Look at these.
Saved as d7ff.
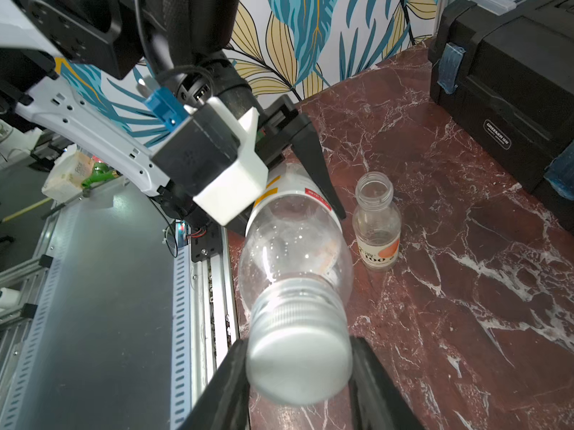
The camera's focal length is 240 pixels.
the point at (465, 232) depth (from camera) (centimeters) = 38.7
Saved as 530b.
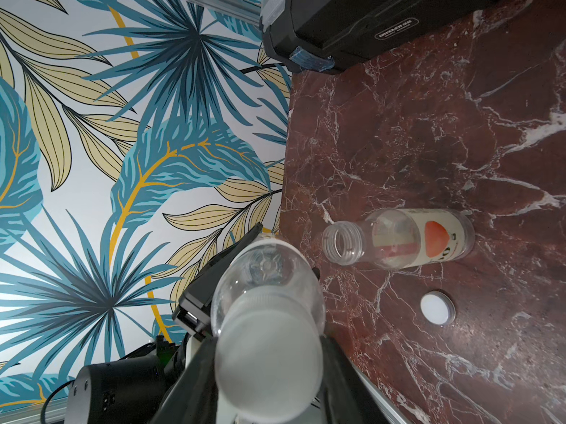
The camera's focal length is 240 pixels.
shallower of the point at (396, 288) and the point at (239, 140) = point at (396, 288)
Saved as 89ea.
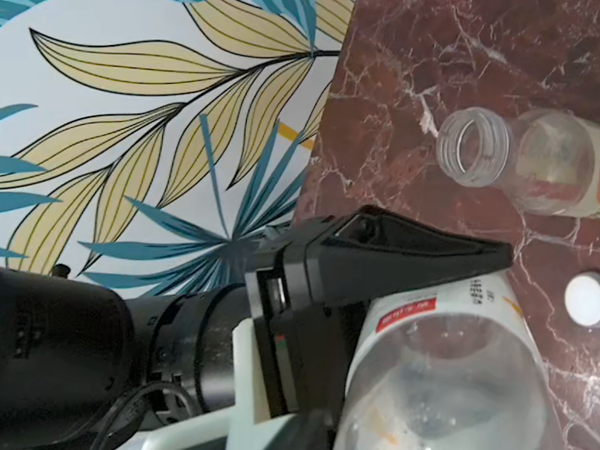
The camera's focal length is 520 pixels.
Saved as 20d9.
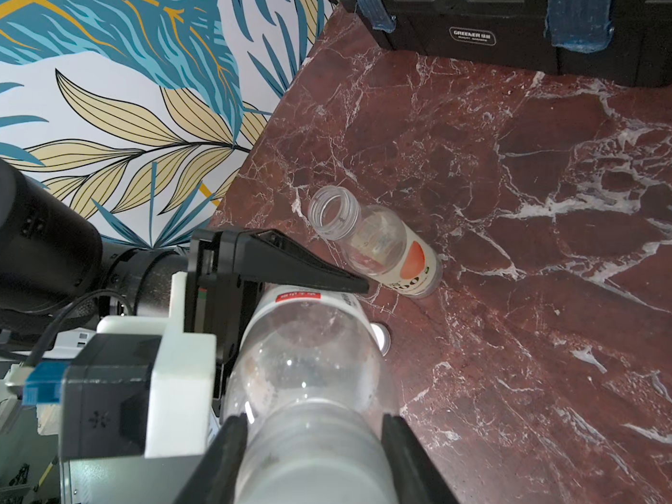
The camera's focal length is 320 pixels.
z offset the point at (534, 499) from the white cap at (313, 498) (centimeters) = 22.8
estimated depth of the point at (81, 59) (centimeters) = 50.4
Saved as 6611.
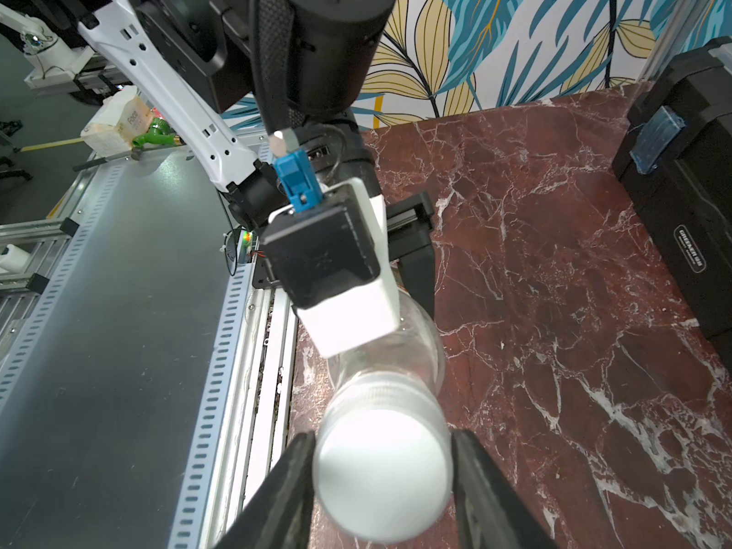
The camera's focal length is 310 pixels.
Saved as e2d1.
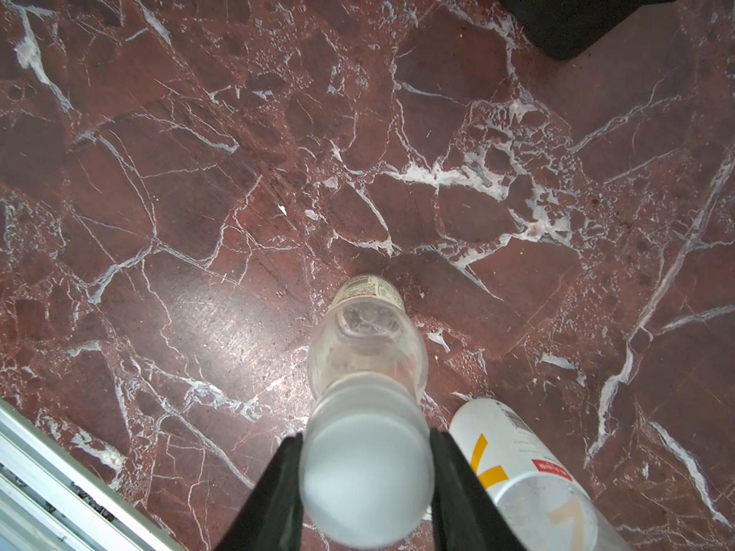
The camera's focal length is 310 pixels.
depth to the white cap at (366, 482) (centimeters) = 8.1
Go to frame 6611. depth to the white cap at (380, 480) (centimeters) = 8.0
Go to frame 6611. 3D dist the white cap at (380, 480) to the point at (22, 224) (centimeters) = 98.0
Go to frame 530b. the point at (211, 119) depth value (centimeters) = 67.0
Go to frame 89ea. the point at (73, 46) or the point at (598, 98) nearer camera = point at (598, 98)
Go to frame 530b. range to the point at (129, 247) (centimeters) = 62.9
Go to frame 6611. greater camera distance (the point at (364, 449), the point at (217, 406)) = point at (217, 406)
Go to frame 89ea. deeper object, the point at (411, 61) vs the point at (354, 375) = point at (411, 61)
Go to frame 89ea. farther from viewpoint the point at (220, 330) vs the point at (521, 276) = point at (521, 276)
